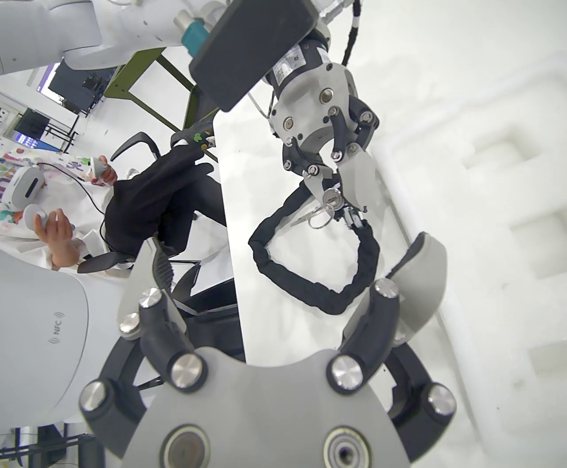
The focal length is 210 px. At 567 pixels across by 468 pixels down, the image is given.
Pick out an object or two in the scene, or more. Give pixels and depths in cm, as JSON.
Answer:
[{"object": "lock", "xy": [332, 196], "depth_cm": 17.8}]

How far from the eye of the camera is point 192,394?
0.175 ft

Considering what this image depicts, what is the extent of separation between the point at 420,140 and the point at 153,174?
2.116 ft

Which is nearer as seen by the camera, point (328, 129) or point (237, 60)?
point (237, 60)

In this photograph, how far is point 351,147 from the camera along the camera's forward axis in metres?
0.163

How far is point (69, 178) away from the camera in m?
0.738

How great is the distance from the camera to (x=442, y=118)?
21.6cm

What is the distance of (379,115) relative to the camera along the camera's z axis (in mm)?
299

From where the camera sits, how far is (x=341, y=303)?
0.809 feet

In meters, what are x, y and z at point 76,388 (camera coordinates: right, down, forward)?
(-0.260, 0.212, 0.258)

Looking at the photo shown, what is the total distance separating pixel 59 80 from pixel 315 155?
6.287 metres

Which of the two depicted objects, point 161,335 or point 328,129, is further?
point 328,129

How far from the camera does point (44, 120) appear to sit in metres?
3.960

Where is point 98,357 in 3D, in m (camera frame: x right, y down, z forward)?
(-0.245, 0.182, 0.284)

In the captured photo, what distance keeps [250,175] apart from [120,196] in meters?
0.356

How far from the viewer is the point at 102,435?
0.053m

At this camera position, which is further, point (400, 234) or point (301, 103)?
point (400, 234)

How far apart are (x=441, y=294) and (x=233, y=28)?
14.6 cm
